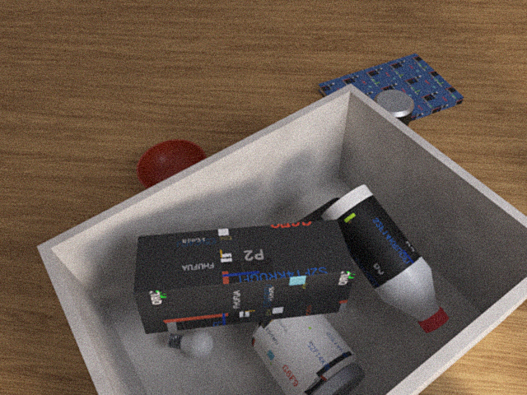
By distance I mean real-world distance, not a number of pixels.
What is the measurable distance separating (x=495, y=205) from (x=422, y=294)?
115mm

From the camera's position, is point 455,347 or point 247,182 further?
point 247,182

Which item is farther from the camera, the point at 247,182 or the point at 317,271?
the point at 247,182

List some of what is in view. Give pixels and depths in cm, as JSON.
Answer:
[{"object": "bulb", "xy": [192, 343], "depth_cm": 49.1}, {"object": "bowl", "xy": [167, 160], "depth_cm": 69.4}]

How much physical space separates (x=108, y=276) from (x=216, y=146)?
302mm

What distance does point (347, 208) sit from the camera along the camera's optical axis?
0.471 meters

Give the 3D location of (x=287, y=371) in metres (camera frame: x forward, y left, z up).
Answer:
(0.430, -0.024, -0.174)

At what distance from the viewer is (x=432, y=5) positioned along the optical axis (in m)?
0.946

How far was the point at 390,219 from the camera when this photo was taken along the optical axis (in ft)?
1.567

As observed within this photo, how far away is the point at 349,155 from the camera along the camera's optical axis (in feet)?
1.990

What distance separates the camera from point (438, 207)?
49.8 centimetres

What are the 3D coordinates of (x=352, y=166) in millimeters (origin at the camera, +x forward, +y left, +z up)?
(615, -127, 44)

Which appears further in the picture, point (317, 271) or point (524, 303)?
point (524, 303)

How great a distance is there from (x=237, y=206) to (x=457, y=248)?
271 millimetres

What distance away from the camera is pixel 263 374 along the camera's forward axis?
496mm

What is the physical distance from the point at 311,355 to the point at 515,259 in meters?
0.228

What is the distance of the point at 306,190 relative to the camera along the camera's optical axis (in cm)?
63.5

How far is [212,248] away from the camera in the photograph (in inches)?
16.49
